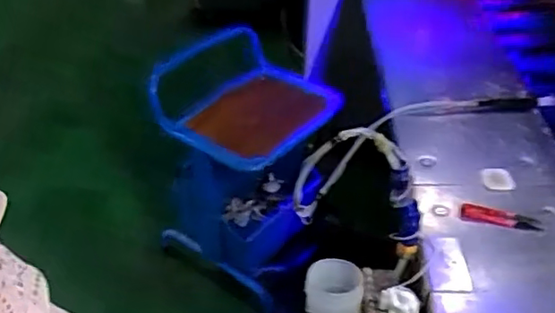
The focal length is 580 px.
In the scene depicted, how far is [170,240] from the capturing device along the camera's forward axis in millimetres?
1594

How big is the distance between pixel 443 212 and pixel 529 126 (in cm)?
25.8

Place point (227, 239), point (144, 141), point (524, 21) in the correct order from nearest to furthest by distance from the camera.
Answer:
point (524, 21) → point (227, 239) → point (144, 141)

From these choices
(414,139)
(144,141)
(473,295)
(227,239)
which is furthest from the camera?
(144,141)

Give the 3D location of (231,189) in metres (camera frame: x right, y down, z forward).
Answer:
(-0.130, 0.093, 1.625)

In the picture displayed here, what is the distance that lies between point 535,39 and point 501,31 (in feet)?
0.254

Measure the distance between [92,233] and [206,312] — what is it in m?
0.434

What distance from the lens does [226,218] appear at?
155.9cm

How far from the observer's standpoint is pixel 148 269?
5.403ft

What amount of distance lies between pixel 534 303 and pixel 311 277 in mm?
265

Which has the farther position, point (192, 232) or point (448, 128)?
point (192, 232)

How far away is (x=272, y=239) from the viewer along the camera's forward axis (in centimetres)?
153.3

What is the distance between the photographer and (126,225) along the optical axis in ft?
5.577

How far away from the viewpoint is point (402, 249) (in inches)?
29.63

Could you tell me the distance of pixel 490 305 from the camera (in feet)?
2.260

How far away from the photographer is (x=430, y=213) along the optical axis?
32.00 inches

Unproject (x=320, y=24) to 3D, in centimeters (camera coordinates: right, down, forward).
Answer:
(13.0, -39.9, 179.1)

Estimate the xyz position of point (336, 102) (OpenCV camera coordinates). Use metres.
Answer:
(0.133, -0.122, 1.348)

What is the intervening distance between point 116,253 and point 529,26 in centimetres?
123.0

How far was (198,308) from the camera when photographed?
1.585 m

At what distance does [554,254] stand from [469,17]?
812 millimetres

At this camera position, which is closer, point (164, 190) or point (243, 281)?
point (243, 281)

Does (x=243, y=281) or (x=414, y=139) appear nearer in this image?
(x=414, y=139)
